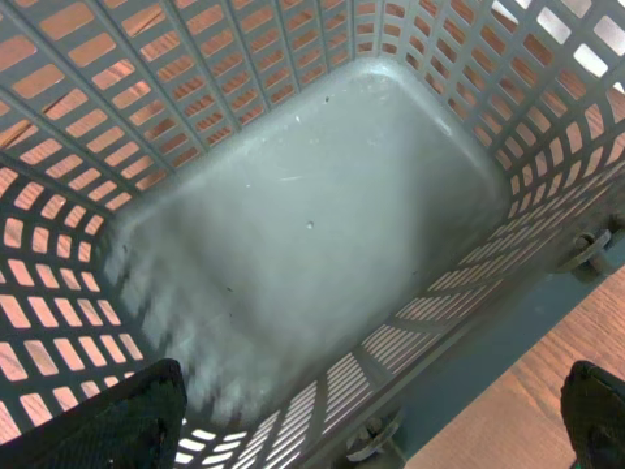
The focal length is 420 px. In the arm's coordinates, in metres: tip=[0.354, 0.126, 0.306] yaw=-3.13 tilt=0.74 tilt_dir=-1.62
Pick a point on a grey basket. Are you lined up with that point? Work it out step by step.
Grey basket: pixel (302, 222)
Where the gripper would land, going straight down: (348, 365)
Gap right in the picture ≈ -0.047 m
Gap up in the picture ≈ 0.130 m
Picture right, in the arm's axes = (cos(yaw), sin(yaw)) = (cos(-3.13), sin(-3.13)) = (-1.000, -0.012)
Picture up, in the arm's axes = (-sin(yaw), cos(yaw)) = (0.012, -1.000)
Move = gap right * picture right + gap up * picture up = -0.047 * (-1.000, -0.012) + 0.130 * (0.012, -1.000) = (0.049, -0.129) m
New position = tip + move = (0.354, 0.126) + (0.049, -0.129) = (0.403, -0.003) m
Distance to move = sqrt(0.049^2 + (-0.129)^2) = 0.138 m
Lined up (within 0.02 m)? 0.138 >= 0.02, so no
